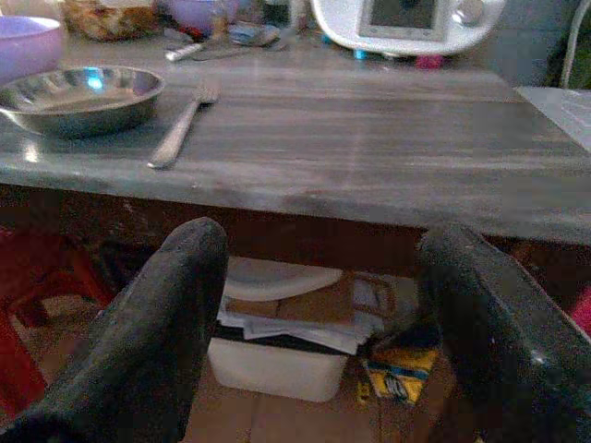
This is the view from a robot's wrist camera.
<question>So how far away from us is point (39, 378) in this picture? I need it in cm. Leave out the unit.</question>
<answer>65.5</answer>
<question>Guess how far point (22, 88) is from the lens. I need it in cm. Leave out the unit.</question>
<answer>33.3</answer>
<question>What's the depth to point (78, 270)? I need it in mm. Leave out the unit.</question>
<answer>782</answer>
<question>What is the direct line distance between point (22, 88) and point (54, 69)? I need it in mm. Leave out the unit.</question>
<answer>52</answer>
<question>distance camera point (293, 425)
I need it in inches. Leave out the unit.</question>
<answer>31.9</answer>
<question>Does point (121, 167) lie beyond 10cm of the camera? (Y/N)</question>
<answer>Y</answer>
